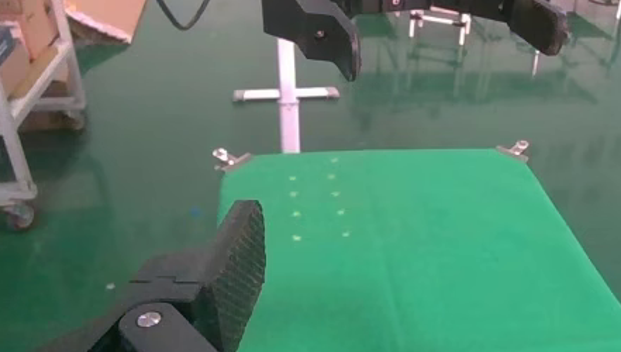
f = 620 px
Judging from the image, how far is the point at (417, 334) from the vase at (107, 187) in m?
no vase visible
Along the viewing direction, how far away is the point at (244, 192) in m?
1.13 m
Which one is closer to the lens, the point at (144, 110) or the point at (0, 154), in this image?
the point at (0, 154)
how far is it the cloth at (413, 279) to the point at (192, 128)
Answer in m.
1.75 m
